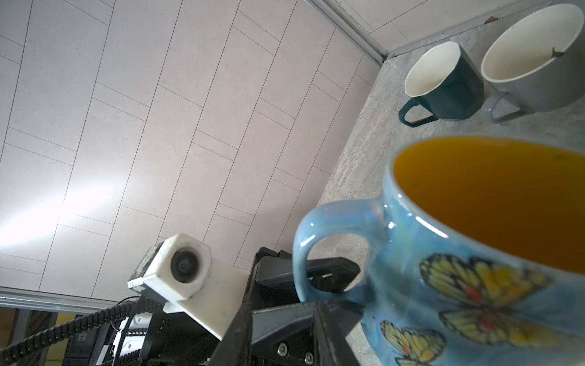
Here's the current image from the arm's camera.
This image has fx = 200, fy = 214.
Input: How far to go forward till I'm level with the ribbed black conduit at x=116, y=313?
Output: ~33 millimetres.
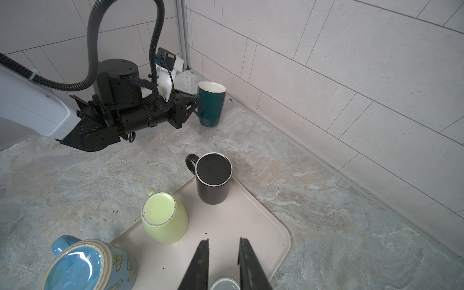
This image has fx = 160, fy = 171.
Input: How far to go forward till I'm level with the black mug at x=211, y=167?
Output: ~239 millimetres.
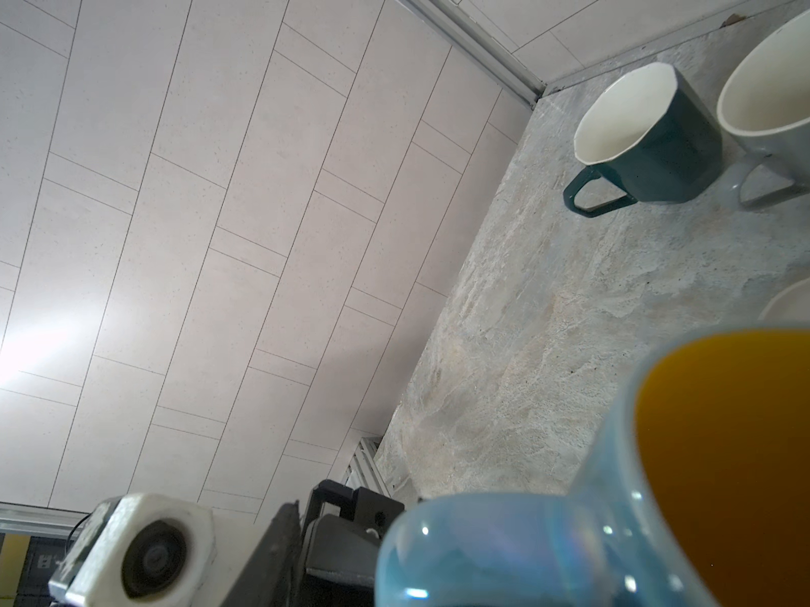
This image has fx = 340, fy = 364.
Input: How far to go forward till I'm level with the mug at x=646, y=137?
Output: ~253 millimetres.
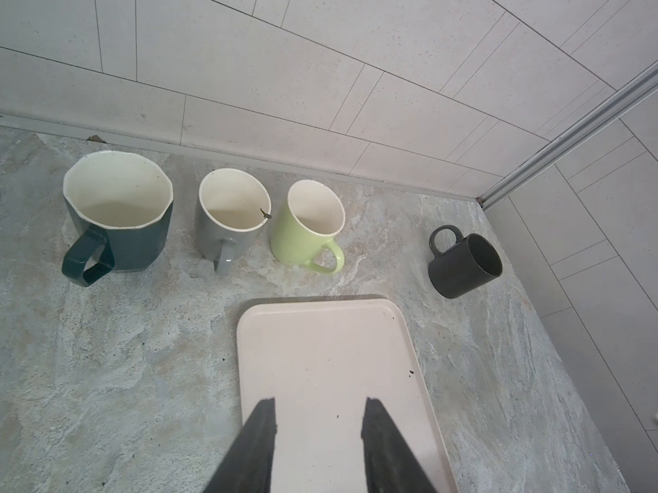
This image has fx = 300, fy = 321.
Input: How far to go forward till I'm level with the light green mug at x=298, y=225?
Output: ~273 millimetres.
